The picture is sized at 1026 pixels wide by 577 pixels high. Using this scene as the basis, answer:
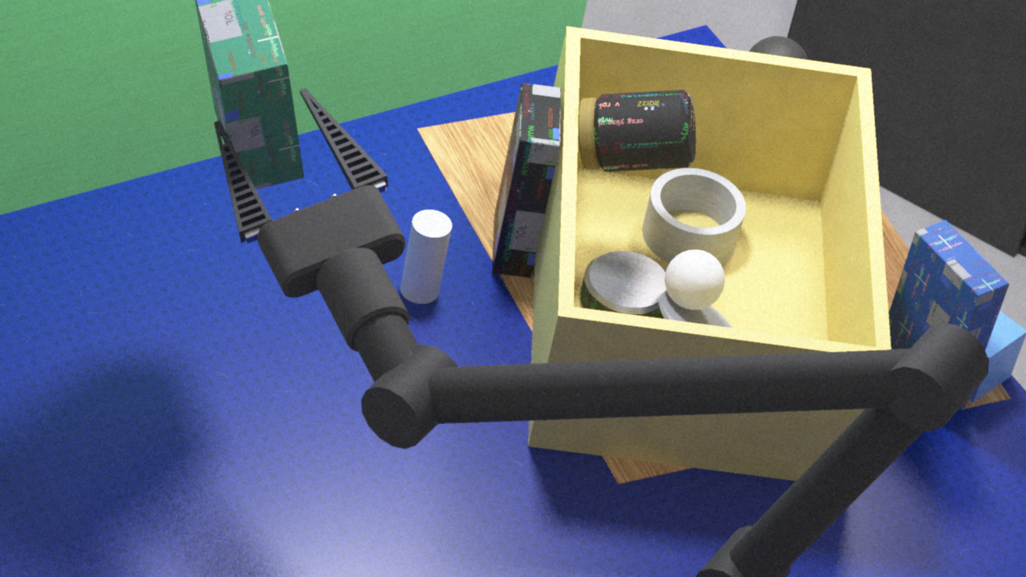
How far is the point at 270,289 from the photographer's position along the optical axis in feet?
10.307

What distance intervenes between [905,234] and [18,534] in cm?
212.0

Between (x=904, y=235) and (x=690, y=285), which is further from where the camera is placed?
(x=904, y=235)

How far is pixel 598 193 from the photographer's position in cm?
330.4

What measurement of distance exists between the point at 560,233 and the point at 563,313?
0.338ft

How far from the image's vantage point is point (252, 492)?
295.6cm

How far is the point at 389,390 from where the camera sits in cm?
264.2

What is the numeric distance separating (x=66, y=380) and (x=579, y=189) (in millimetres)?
579

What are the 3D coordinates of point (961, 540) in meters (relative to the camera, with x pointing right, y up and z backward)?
(0.411, -0.231, -3.048)

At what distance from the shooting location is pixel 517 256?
3186 millimetres

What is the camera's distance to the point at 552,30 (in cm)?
375.8

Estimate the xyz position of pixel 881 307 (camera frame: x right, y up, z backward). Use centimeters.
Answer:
(33.2, -1.7, -300.2)

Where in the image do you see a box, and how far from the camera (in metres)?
(527, 179), 3.117 metres

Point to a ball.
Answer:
(694, 280)

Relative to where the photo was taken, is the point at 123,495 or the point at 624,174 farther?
the point at 624,174

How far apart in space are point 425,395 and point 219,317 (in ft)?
1.645

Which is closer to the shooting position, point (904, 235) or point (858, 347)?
point (858, 347)

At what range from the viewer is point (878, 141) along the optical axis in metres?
4.753

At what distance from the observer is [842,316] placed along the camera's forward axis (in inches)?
123.78
